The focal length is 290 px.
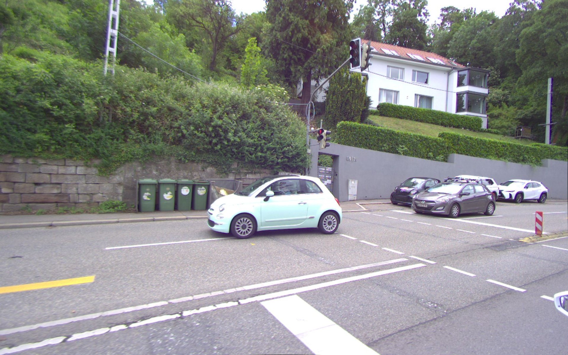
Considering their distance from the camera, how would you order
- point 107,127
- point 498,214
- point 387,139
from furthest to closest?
point 387,139, point 498,214, point 107,127

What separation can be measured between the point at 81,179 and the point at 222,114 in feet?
16.8

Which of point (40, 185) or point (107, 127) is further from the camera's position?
point (107, 127)

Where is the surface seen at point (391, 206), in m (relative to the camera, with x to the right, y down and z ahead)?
(5.24, 1.26, 14.47)

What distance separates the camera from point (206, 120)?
1119 centimetres

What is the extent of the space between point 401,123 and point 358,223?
2257 cm

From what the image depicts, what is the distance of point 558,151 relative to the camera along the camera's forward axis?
26330 mm

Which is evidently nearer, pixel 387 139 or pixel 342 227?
pixel 342 227

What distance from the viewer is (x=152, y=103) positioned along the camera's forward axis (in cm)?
1100

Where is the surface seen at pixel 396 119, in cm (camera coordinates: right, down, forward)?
(1132, -594, 2976)

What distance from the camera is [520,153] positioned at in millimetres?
24772

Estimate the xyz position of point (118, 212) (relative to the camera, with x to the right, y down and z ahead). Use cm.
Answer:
(-519, 97, 901)

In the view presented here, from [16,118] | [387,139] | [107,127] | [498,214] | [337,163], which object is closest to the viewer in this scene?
[16,118]

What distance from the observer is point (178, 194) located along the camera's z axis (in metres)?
10.1

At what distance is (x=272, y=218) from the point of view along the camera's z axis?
7.01 meters

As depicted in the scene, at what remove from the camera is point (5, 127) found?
8.19 meters

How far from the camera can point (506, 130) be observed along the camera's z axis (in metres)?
37.1

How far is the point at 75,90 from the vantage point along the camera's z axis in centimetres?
927

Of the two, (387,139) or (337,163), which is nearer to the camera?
(337,163)

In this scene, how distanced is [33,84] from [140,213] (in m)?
4.76

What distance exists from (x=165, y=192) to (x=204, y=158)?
208 cm

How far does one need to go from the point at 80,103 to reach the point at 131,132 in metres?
2.26

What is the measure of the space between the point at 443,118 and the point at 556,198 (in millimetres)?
12803
